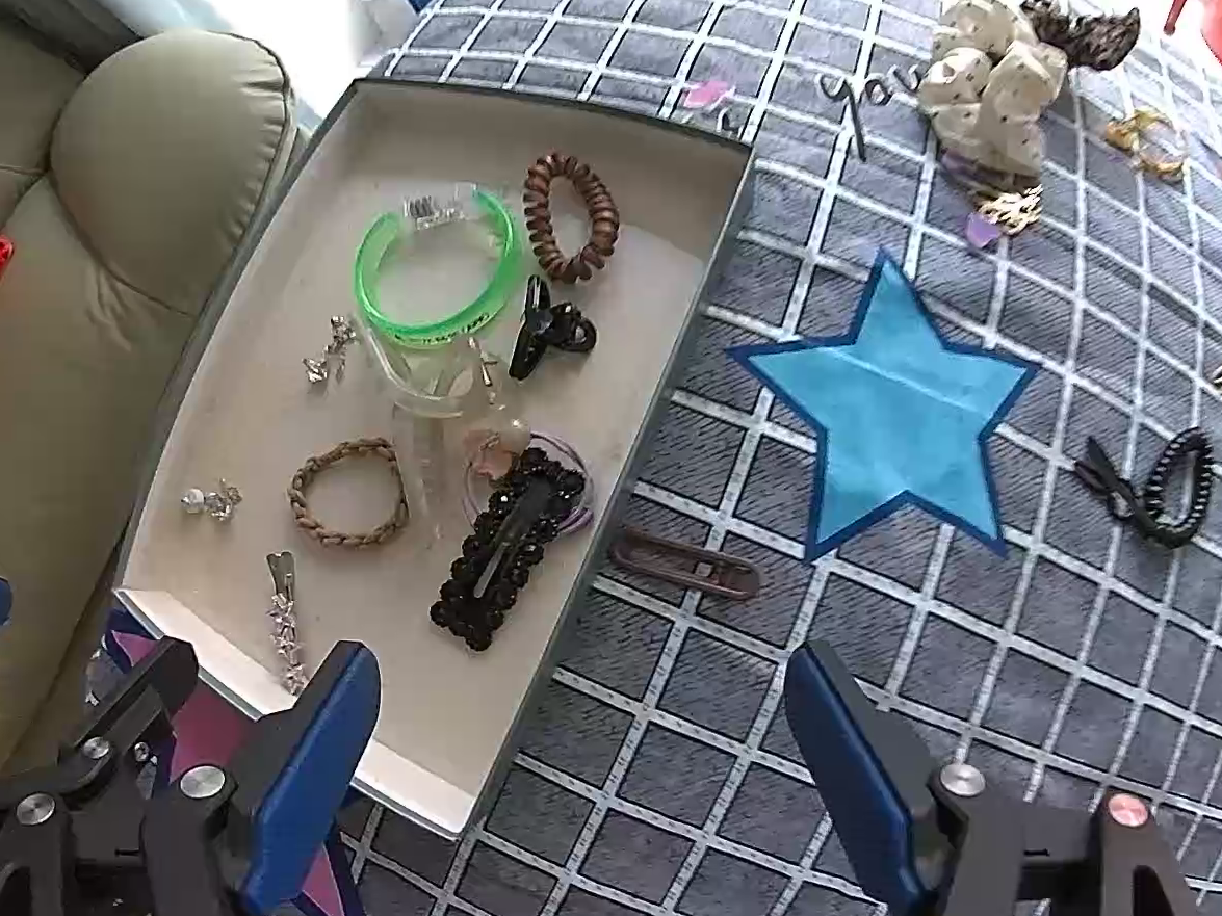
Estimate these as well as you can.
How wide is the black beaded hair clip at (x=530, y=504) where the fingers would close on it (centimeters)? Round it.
It measures about 3 cm.
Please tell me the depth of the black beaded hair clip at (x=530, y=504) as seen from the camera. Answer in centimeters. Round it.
Around 25 cm.
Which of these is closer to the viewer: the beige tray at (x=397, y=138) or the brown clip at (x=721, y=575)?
The brown clip is the nearer one.
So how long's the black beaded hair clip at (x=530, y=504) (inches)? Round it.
I make the black beaded hair clip at (x=530, y=504) about 3 in.
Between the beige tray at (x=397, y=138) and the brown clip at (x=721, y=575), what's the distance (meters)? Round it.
Just about 0.27 m.
